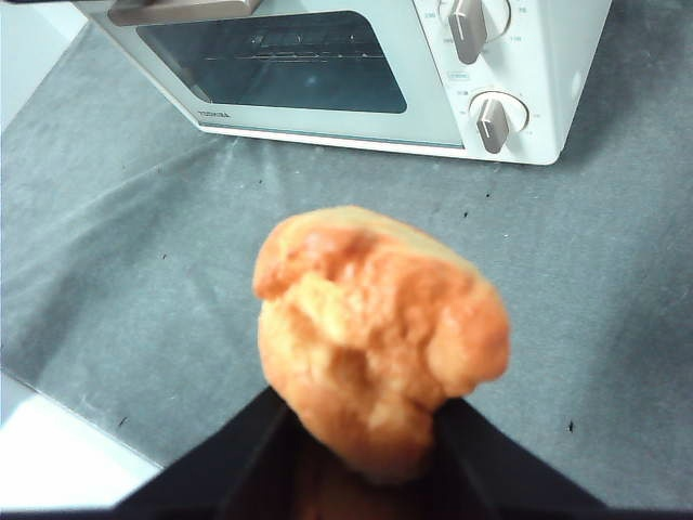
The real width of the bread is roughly 4.7 cm.
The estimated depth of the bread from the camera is 8.6 cm.
